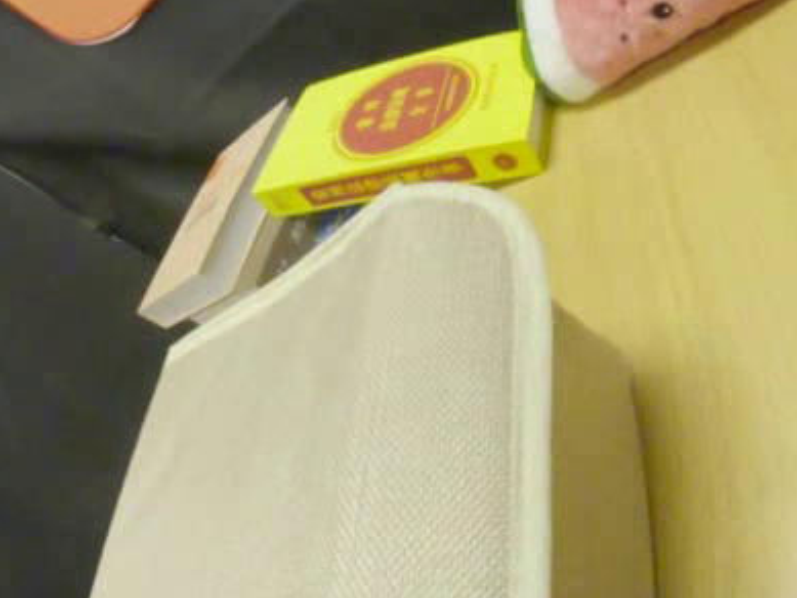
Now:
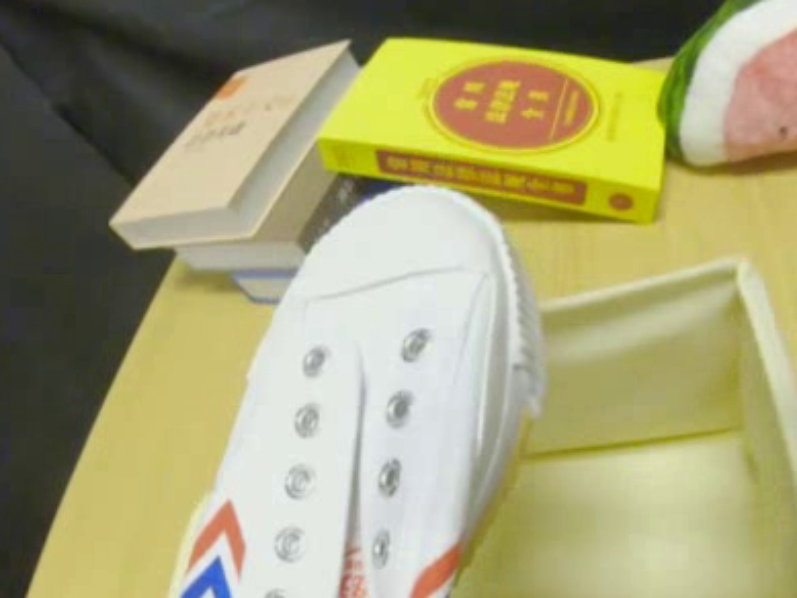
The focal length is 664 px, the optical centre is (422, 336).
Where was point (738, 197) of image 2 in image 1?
[623, 116]
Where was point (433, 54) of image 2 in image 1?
[340, 87]
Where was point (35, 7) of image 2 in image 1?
[48, 145]
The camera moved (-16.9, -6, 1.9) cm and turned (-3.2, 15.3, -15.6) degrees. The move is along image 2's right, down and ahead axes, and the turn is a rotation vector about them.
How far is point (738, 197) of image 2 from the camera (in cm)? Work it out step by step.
Same point in image 1: (623, 116)
Lens distortion: too large to triangulate
Depth by eye ≈ 46.2 cm
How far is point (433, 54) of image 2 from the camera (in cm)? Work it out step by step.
Same point in image 1: (340, 87)
Lens distortion: too large to triangulate
Depth by eye ≈ 56.1 cm
